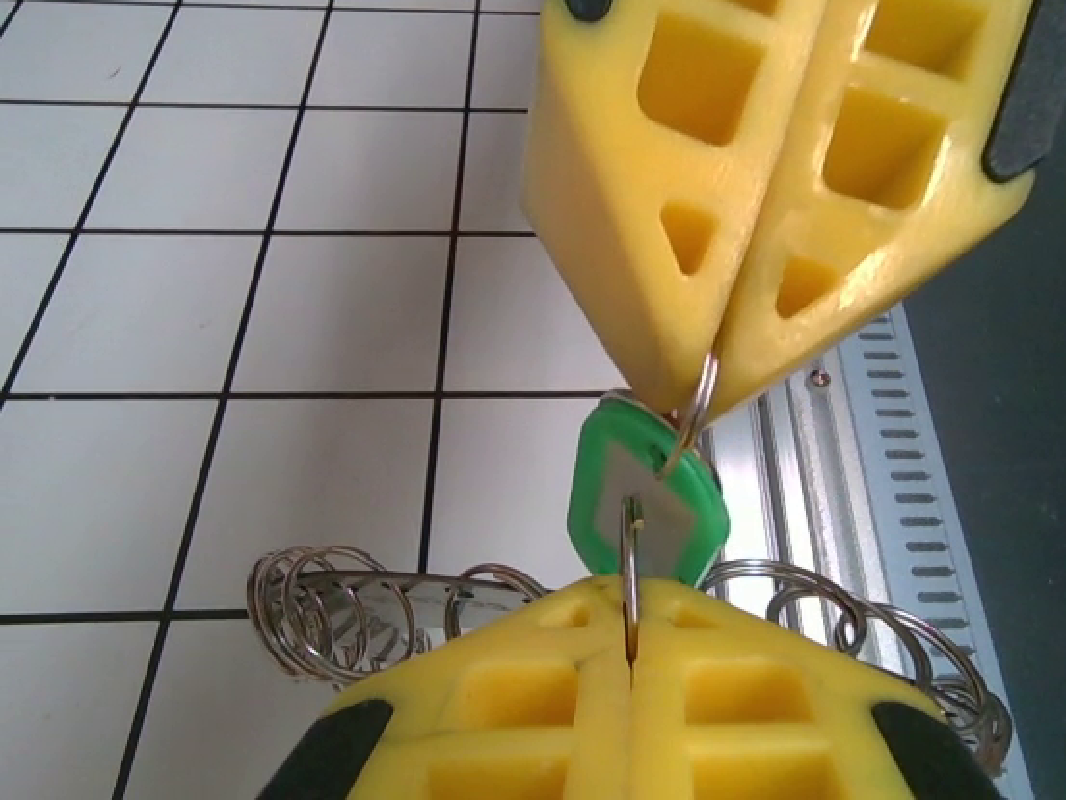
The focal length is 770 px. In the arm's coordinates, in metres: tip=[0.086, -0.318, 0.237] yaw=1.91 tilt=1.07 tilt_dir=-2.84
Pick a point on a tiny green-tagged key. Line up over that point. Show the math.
Tiny green-tagged key: pixel (627, 442)
Going straight down, the gripper lands at: (581, 782)
Offset right in the picture ≈ 0.000 m
Offset up in the picture ≈ 0.021 m
Picture right, in the arm's axes = (cos(yaw), sin(yaw)) = (cos(1.91), sin(1.91)) = (-0.333, 0.943)
Picture up, in the arm's axes = (-sin(yaw), cos(yaw)) = (-0.943, -0.333)
Move = offset right × picture right + offset up × picture up = 0.000 × (-0.333, 0.943) + 0.021 × (-0.943, -0.333) = (-0.020, -0.007) m
New position = tip + move = (0.086, -0.318) + (-0.020, -0.007) = (0.066, -0.325) m
Length of the move = √((-0.020)² + (-0.007)²) = 0.021 m
Lined up before moving (within 0.02 m)? 0.021 ≥ 0.02, so no
